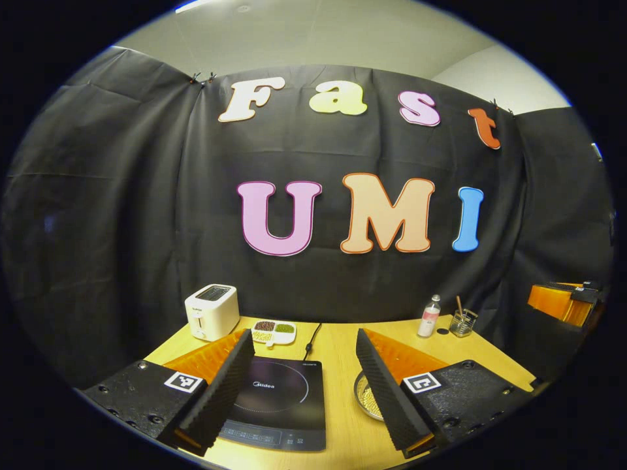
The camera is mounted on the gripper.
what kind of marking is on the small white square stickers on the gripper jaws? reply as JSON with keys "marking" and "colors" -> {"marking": "blocky square fiducial-style tag pattern", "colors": ["black", "white"]}
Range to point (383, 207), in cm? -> approximately 65.6 centimeters
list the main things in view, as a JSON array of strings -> ["white toaster", "black cooktop", "white divided dish with food", "bottle with white and pink coloring", "glass jar with utensils", "round bowl with yellowish contents", "wooden table", "black cloth backdrop", "colorful letters", "gripper jaws"]
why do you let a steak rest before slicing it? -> so it holds onto more juice
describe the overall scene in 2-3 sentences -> A fisheye view looks over a light wood table set up like a small cooking station, with black cloth hung behind it. Kitchen items sit on the table and large colorful letters are mounted on the cloth. Two black and orange gripper jaws reach in from the bottom, and another orange and black gripper-like part shows at the right.
